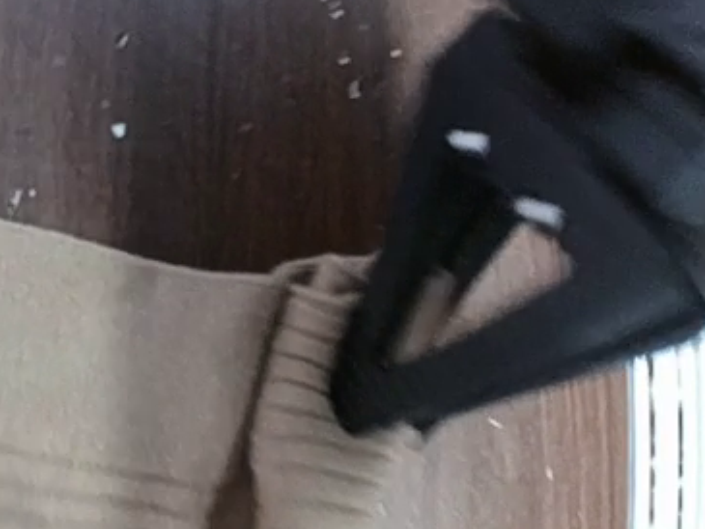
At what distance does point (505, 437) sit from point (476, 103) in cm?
11.4

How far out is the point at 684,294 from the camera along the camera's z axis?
0.093 meters

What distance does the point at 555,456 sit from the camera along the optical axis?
0.204m

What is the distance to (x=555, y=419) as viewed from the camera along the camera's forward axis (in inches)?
8.13

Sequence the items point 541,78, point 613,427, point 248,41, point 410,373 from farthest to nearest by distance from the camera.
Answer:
point 613,427 → point 248,41 → point 410,373 → point 541,78

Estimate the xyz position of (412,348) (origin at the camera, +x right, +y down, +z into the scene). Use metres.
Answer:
(0.013, 0.018, 0.140)

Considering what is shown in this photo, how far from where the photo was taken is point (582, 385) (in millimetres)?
219

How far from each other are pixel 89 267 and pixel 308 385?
5.3 centimetres

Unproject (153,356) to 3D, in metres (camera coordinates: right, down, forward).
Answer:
(-0.041, 0.019, 0.129)

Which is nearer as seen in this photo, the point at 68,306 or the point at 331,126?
the point at 68,306

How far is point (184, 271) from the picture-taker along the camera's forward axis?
0.136 meters

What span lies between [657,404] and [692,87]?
8.41 inches

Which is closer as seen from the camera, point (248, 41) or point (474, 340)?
point (474, 340)

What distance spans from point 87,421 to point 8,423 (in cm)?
1.6

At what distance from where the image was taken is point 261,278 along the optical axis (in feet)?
0.484

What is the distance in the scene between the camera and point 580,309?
98 millimetres

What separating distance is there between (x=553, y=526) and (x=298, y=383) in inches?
4.59

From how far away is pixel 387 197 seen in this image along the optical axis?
0.175m

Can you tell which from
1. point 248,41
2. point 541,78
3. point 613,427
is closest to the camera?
point 541,78

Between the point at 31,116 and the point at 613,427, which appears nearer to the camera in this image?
the point at 31,116

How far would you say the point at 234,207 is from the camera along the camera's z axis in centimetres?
14.6

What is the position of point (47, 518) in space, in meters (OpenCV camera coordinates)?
(-0.059, 0.049, 0.109)
